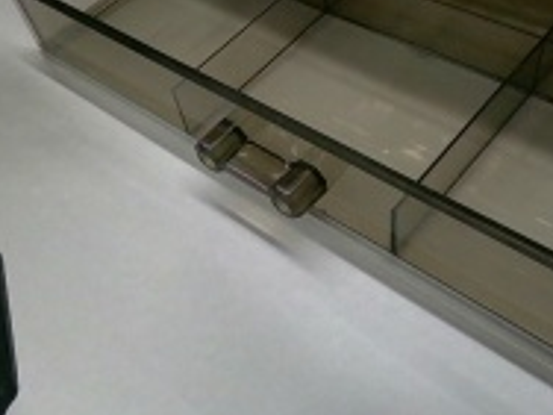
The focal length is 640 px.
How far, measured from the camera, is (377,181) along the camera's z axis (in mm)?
132

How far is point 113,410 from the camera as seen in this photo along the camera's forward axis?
13.7 centimetres

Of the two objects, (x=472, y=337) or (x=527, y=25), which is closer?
(x=472, y=337)

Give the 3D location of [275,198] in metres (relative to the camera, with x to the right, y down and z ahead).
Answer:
(0.000, -0.002, 0.148)

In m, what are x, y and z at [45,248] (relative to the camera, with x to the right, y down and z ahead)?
(-0.061, 0.011, 0.168)

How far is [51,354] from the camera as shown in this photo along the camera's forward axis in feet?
0.483

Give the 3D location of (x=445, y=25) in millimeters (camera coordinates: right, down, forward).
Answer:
(49, -53, 187)

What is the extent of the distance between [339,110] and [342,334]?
0.071 m

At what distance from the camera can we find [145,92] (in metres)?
0.187

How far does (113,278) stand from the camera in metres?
0.159

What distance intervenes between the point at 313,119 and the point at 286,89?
0.016m

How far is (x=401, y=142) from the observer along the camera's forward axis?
17.5 centimetres

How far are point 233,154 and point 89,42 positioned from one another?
0.064 m

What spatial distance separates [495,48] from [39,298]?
139mm

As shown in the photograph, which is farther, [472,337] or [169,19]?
[169,19]

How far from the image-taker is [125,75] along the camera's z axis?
188 mm

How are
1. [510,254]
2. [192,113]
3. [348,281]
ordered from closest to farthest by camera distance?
[510,254], [348,281], [192,113]

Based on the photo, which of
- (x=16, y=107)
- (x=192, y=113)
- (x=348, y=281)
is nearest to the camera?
(x=348, y=281)

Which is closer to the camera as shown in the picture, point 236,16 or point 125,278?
point 125,278

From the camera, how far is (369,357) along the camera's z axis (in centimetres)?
13.8

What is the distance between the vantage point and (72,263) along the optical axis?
164mm

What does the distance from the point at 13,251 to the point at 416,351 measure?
107 millimetres
